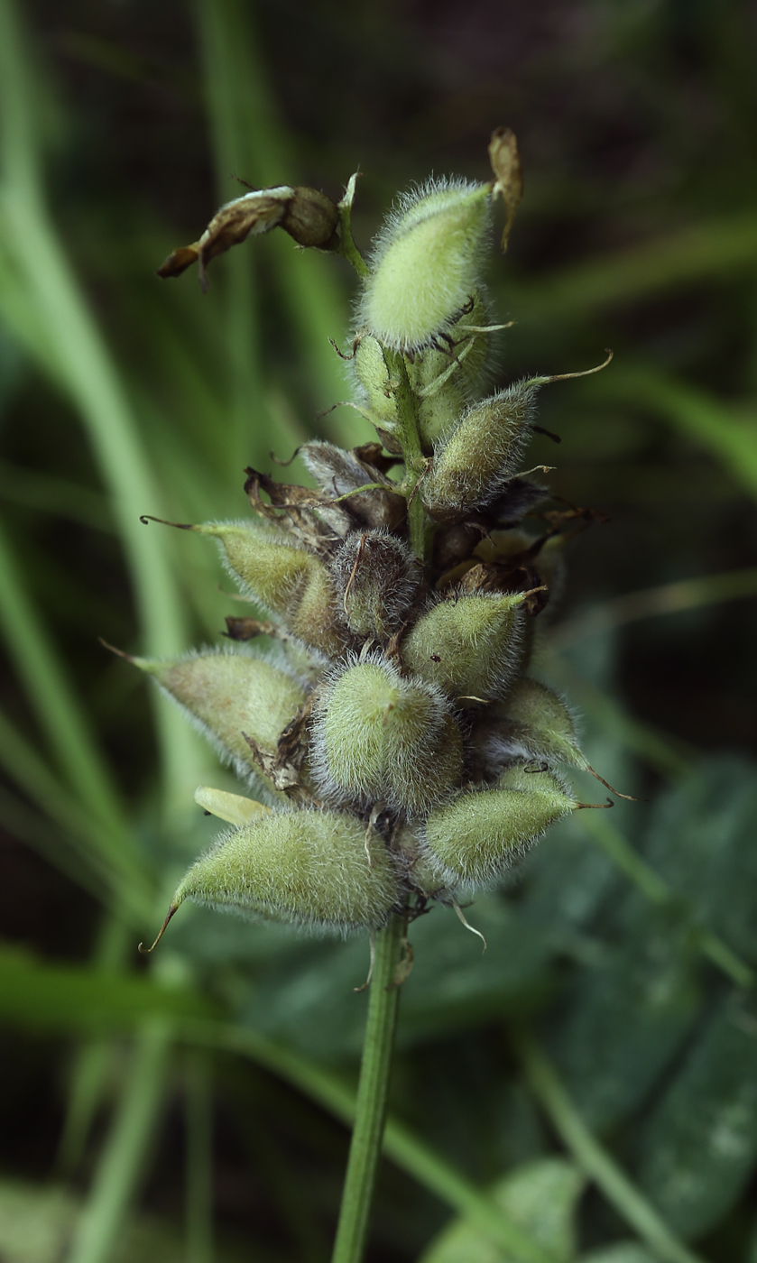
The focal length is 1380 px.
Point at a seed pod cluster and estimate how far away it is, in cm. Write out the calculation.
Location: (388, 616)
Edge pixels: (344, 932), (495, 136)
Size in pixels = √((495 - 344)² + (932 - 136)²) = 810 px
True size ≈ 5.0 cm
Depth = focal length · true size / size in pixels = 1380 · 5.0 / 810 = 8.5 cm
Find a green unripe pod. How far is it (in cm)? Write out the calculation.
Location: (297, 873)
Edge pixels: (189, 871), (398, 875)
Size in pixels = √((398 - 189)² + (875 - 871)²) = 209 px
True size ≈ 1.3 cm
Depth = focal length · true size / size in pixels = 1380 · 1.3 / 209 = 8.6 cm
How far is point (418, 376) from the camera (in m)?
0.083
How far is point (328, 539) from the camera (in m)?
0.089
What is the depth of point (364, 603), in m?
0.085
